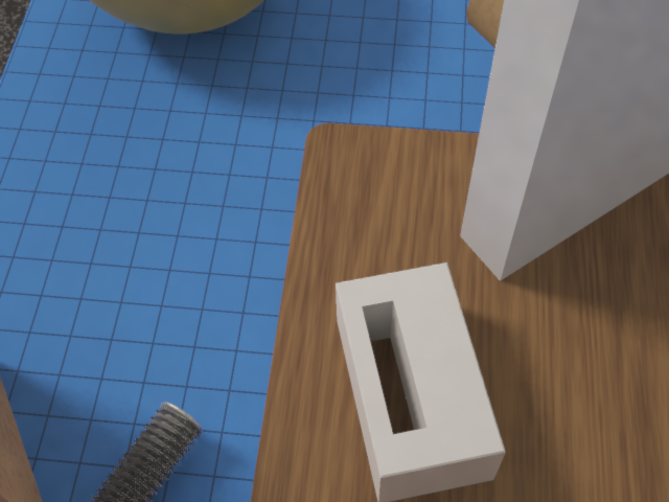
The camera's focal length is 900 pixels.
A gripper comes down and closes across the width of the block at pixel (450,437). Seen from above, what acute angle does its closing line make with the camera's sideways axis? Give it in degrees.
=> 9
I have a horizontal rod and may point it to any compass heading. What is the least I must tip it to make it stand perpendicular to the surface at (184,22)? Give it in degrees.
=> 24
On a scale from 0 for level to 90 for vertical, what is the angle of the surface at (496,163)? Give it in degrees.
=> 90
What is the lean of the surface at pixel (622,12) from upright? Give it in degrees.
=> 0
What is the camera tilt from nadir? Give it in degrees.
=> 31
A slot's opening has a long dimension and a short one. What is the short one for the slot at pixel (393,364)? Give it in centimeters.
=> 1
